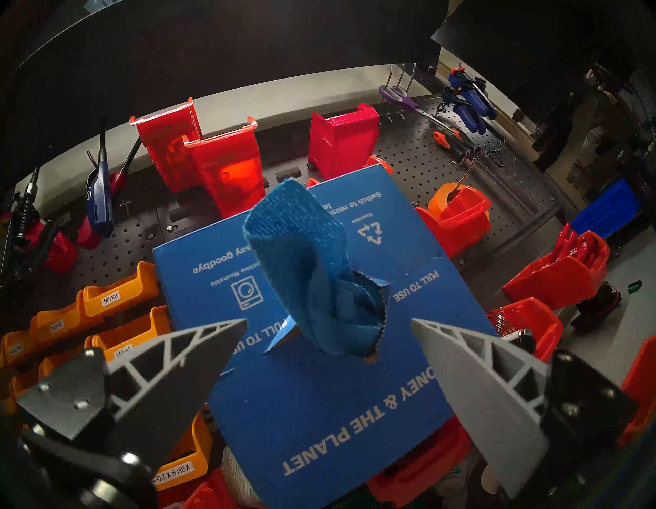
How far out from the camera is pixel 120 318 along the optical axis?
1.116ft

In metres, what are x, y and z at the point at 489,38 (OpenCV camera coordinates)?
(0.391, -0.521, 0.468)

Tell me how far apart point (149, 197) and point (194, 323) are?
446 millimetres

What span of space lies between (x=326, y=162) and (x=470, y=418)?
1.510 feet

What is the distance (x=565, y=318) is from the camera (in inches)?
17.83

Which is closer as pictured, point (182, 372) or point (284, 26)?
point (182, 372)

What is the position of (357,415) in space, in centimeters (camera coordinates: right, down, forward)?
(1.7, 8.9, 13.1)

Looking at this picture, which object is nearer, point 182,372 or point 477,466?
point 182,372

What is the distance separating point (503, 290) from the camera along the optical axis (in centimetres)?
41.6

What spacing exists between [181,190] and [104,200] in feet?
0.488

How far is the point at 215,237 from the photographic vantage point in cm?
15.8

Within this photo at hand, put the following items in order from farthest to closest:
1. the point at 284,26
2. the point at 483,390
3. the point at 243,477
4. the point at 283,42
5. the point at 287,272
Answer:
the point at 283,42, the point at 284,26, the point at 243,477, the point at 287,272, the point at 483,390

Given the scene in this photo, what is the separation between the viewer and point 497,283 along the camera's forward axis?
0.455 m

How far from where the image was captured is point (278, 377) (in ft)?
0.435

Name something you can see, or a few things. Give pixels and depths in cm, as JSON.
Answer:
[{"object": "blue cardboard carton", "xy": [330, 401], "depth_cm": 13.2}]

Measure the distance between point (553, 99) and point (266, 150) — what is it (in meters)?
0.648

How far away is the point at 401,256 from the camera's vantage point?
0.172m

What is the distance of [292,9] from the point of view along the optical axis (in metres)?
0.497
